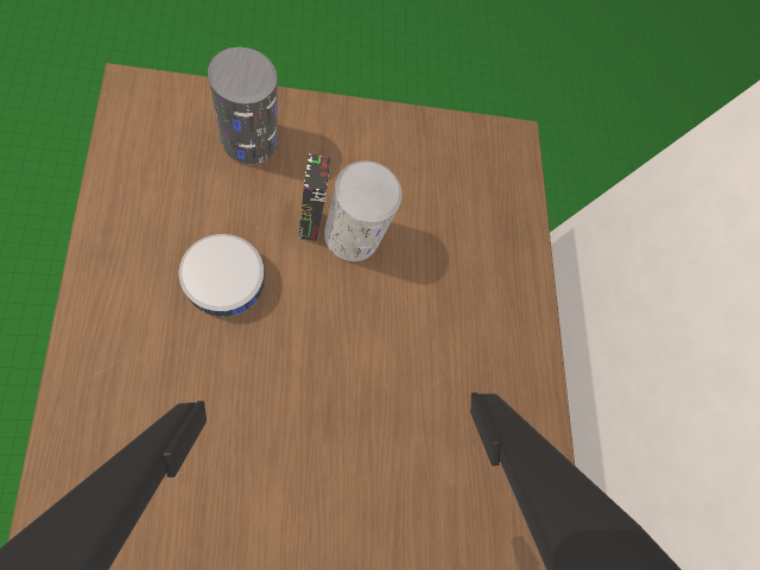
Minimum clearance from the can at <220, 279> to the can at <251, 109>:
10.2 centimetres
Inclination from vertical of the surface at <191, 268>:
90°
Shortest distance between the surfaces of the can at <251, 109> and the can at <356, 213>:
10.5 centimetres
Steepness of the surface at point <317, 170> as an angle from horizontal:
0°
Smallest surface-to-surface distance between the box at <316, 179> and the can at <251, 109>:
7.5 centimetres
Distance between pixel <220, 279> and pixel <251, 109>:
17.4 centimetres
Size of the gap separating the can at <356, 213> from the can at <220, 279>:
7.8 centimetres
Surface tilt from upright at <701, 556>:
0°
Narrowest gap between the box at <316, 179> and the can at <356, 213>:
0.8 centimetres
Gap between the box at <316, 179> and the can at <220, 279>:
5.3 centimetres
